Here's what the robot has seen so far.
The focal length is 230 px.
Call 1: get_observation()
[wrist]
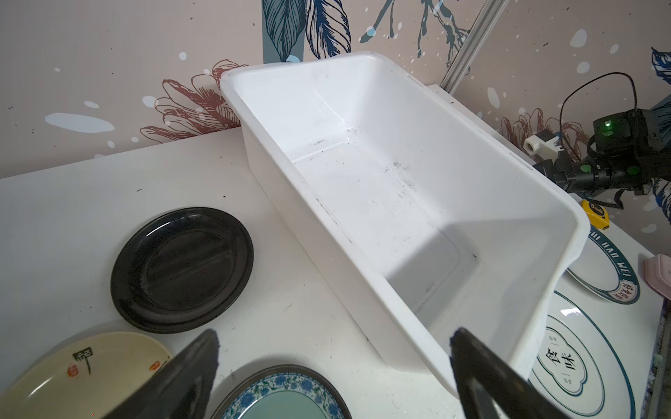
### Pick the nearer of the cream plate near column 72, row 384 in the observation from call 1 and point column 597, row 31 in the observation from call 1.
cream plate near column 72, row 384 in the observation from call 1

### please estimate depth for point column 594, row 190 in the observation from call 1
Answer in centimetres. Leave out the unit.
44.7

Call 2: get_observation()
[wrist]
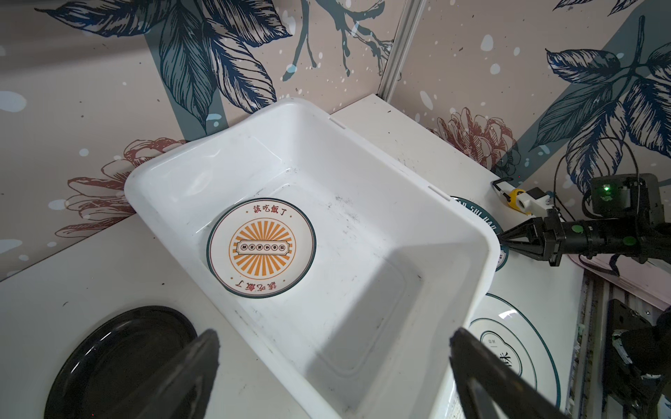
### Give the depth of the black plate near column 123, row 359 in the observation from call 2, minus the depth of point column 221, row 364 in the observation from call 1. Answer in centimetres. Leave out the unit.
4.6

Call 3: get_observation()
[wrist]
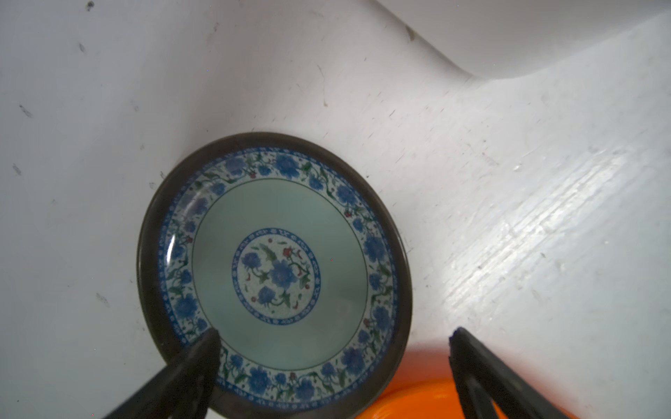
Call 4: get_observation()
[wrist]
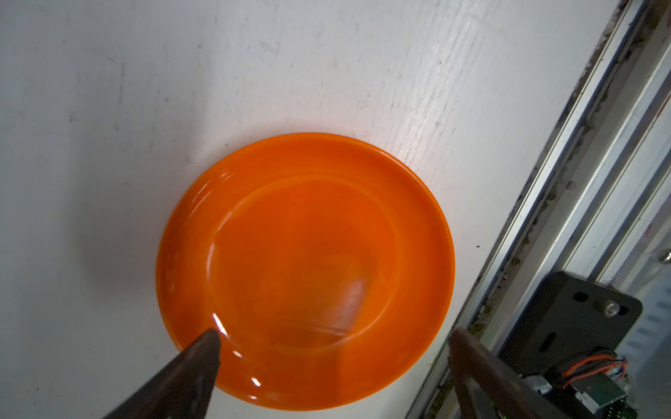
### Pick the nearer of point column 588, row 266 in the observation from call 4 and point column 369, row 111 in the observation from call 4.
point column 369, row 111 in the observation from call 4

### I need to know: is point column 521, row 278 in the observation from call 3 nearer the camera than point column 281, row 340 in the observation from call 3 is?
yes

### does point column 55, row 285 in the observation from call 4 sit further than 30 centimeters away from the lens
no

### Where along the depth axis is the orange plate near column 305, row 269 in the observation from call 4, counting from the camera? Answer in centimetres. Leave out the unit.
13.3

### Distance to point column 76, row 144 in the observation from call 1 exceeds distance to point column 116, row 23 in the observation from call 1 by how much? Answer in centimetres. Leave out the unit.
5.5

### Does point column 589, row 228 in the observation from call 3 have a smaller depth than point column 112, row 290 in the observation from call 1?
yes

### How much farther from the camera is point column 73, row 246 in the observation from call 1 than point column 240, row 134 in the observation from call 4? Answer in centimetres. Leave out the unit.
17.2

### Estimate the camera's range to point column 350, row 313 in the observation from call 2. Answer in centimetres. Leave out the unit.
38.2

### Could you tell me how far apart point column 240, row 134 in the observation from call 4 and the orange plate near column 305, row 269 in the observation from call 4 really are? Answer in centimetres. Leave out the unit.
7.4

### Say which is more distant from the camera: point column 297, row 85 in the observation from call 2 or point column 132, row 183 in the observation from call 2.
point column 297, row 85 in the observation from call 2

